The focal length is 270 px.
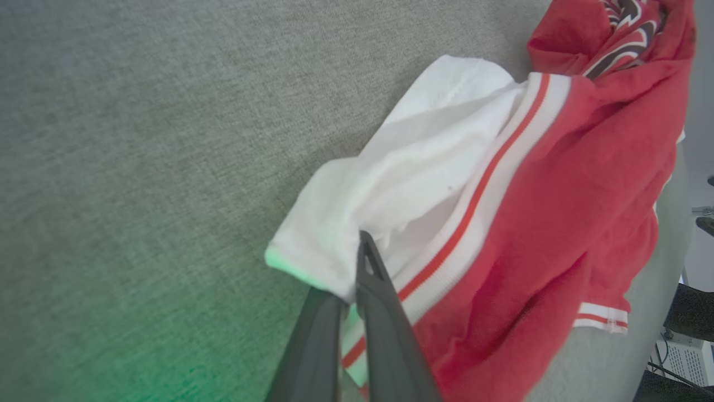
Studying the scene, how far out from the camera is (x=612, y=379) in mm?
231

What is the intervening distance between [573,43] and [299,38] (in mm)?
167

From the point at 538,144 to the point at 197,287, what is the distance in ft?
0.50

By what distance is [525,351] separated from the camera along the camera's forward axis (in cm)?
10.1

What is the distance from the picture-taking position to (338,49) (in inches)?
5.02

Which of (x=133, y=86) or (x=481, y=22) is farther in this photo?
(x=481, y=22)

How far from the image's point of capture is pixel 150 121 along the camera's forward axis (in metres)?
0.09

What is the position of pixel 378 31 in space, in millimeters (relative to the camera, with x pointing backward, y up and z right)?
(-140, 83, 12)

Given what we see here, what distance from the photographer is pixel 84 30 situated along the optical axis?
88 millimetres

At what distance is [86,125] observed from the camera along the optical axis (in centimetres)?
8.4

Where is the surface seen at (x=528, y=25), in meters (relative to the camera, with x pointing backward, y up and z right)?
(-0.204, 0.128, 0.133)

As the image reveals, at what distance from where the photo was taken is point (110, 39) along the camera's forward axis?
0.09 metres

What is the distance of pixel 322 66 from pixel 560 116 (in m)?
0.11

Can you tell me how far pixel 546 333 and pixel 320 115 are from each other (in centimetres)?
12.7

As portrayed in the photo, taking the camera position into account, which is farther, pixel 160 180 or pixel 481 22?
pixel 481 22

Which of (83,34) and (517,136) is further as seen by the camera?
(517,136)

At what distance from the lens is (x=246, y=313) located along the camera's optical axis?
0.10 meters

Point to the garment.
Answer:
[558, 223]
